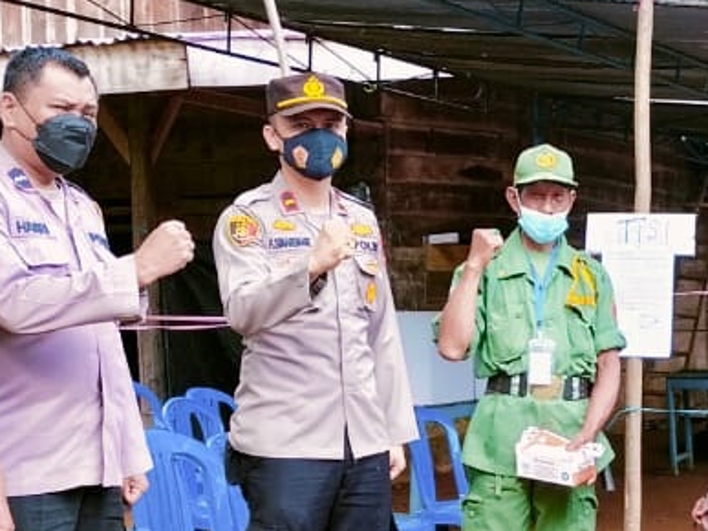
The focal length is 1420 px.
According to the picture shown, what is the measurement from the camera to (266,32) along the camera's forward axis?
812cm

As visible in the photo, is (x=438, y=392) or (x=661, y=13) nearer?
(x=661, y=13)

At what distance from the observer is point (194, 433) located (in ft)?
26.4

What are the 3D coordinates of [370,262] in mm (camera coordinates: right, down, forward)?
(54, -6, 4119)

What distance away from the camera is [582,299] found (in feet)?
14.7

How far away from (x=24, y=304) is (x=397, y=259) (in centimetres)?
622

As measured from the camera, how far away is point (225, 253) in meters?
4.01

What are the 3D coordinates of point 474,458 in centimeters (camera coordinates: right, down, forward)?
(37, 60, 440)

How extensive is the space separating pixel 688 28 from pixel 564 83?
2.76m

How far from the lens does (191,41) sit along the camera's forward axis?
7842 mm

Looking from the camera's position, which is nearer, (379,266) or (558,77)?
(379,266)

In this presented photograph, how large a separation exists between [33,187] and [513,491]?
1.70 metres

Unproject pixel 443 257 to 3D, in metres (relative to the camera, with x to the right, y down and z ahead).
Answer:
(0.61, -0.06, 9.72)

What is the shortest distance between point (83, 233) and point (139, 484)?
0.62 metres

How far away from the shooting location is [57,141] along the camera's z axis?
3.49 m

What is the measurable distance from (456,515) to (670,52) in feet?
9.90

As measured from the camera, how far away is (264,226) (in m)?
4.03

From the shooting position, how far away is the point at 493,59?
8.68 metres

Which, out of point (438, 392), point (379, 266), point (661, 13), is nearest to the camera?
point (379, 266)

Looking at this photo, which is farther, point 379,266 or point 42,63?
point 379,266

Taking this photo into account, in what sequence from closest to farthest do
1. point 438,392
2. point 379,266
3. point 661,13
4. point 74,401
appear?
1. point 74,401
2. point 379,266
3. point 661,13
4. point 438,392

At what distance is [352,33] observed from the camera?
811cm

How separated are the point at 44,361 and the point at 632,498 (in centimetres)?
199
